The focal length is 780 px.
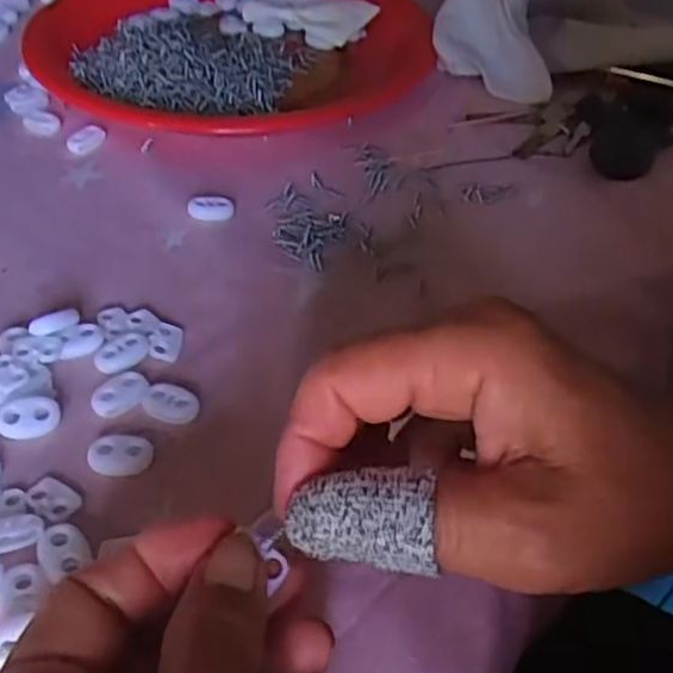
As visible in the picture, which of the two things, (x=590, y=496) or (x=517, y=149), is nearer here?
(x=590, y=496)

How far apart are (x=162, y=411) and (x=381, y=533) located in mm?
125

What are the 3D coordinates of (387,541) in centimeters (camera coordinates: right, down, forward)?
(1.2, 5.0, 19.4)

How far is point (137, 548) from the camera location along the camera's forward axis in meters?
0.205

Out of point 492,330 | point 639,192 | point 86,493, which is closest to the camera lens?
point 492,330

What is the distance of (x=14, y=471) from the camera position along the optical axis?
10.76 inches

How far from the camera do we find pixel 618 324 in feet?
1.119

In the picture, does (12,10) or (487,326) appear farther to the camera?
(12,10)

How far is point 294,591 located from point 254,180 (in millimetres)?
252

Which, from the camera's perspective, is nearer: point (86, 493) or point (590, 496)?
point (590, 496)

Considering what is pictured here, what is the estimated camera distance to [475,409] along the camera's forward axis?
0.663 feet

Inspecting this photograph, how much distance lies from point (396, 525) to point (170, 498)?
0.342 feet

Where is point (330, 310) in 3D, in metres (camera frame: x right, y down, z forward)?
(-0.003, -0.012, 0.346)

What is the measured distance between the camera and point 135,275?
13.72 inches

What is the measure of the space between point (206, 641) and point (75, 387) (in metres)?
0.154

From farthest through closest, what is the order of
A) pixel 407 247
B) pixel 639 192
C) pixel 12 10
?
pixel 12 10
pixel 639 192
pixel 407 247

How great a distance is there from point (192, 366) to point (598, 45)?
13.55 inches

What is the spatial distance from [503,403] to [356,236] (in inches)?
7.57

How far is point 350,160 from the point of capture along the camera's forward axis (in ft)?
1.383

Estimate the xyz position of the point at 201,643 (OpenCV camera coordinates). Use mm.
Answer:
(-30, 68, 175)

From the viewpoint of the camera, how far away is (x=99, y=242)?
1.199 ft

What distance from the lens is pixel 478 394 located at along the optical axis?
200 millimetres

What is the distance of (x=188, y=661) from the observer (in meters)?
0.170
